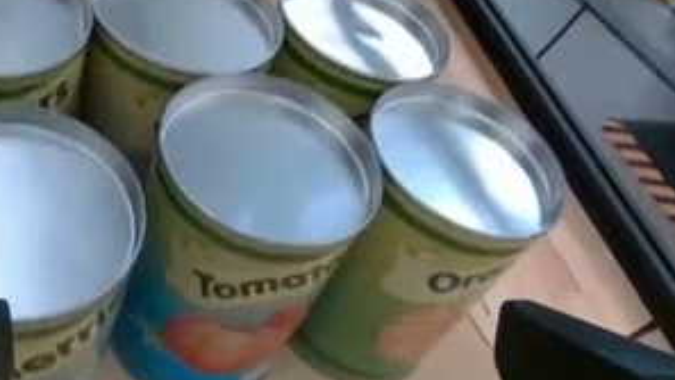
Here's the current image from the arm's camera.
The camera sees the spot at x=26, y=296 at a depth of 16.1cm.
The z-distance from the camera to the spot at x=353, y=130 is 23.7cm.
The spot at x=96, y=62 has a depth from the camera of 23.5cm.
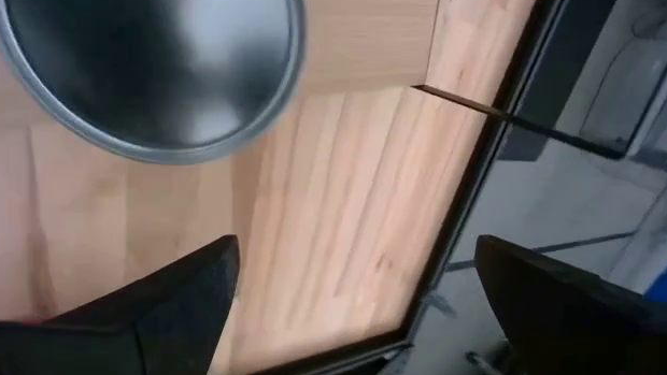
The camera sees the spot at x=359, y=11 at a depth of 21.1cm.
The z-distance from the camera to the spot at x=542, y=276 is 7.9cm.
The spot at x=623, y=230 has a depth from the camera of 346.9cm.
